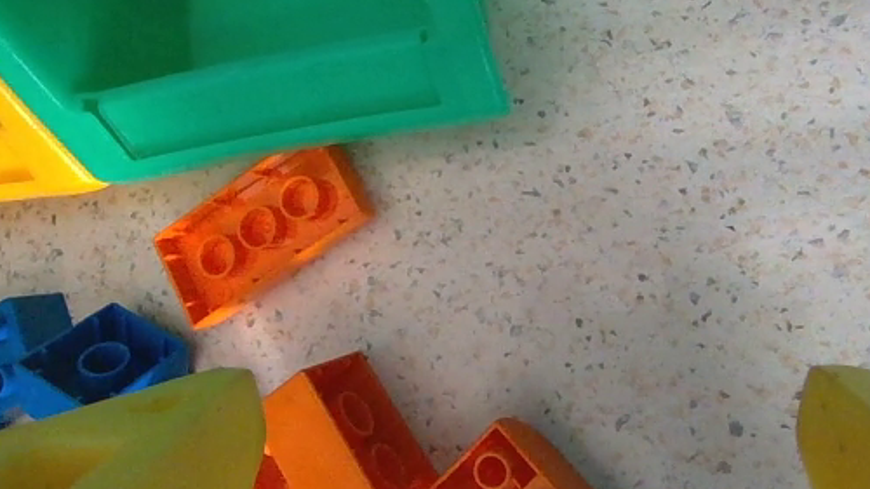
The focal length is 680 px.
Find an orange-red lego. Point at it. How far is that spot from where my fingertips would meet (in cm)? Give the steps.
Where the fingertips would meet: at (529, 402), depth ≈ 9.3 cm
Orange-red lego: at (298, 202), depth ≈ 20.2 cm
Forward = object depth - fingertip depth = 20.2 - 9.3 = 10.9 cm
Right of the fingertips ≈ -6.7 cm
Down from the fingertips ≈ -1.9 cm
Distance = √(forward² + right² + down²) = √(10.9² + (-6.7)² + (-1.9)²) = 12.9 cm
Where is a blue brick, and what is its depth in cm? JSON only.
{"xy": [117, 352], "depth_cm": 19.9}
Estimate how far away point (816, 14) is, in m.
0.180
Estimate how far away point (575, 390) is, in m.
0.184
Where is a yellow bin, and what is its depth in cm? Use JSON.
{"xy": [13, 160], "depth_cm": 19.0}
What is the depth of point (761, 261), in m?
0.176
